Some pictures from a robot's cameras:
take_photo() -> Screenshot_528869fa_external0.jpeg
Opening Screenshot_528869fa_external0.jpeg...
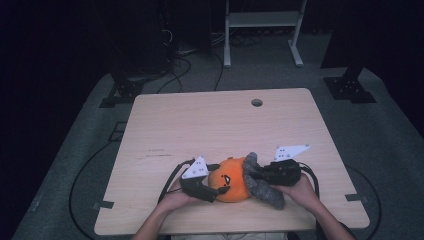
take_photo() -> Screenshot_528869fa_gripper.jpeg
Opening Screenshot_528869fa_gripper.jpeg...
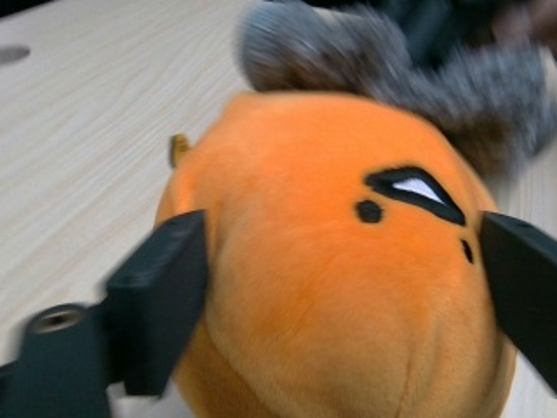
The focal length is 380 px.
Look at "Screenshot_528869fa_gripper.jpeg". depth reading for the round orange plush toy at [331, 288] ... 7.4 cm
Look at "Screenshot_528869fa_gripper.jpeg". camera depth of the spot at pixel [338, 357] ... 7.0 cm
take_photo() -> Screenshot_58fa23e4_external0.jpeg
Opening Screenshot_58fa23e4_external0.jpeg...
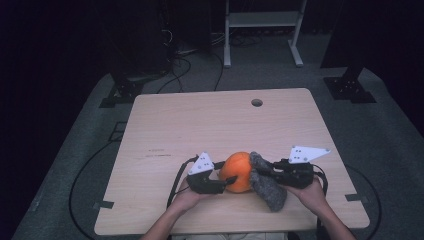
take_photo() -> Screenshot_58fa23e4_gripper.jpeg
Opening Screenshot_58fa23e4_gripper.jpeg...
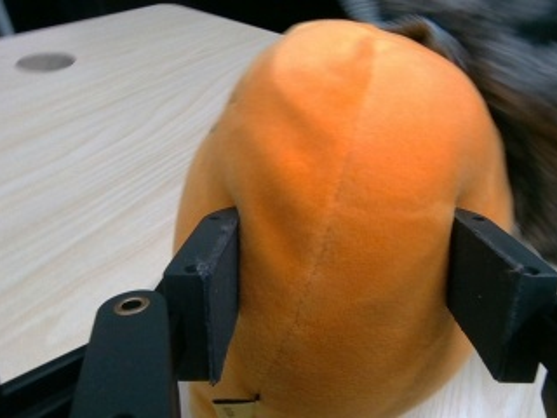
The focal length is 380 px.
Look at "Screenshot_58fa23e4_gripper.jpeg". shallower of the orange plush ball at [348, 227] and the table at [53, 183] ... the orange plush ball
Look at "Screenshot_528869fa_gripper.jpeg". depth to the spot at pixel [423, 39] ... 13.9 cm
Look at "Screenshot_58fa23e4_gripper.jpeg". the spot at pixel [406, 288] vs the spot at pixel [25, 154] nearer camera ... the spot at pixel [406, 288]
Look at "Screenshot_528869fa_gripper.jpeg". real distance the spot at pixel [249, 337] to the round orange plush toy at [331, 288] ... 1.9 cm
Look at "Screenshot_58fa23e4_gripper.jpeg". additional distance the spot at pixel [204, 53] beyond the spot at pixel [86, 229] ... 21.3 cm
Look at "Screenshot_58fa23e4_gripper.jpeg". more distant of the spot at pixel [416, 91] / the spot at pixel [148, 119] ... the spot at pixel [148, 119]
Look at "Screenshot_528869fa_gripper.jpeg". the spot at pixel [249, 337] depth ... 7.7 cm
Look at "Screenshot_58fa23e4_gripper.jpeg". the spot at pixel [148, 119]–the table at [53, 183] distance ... 9.7 cm
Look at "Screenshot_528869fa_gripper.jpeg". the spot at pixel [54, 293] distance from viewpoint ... 18.7 cm
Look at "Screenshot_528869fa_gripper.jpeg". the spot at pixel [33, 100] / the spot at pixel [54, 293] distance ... 20.6 cm
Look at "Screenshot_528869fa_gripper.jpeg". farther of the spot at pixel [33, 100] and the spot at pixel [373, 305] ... the spot at pixel [33, 100]
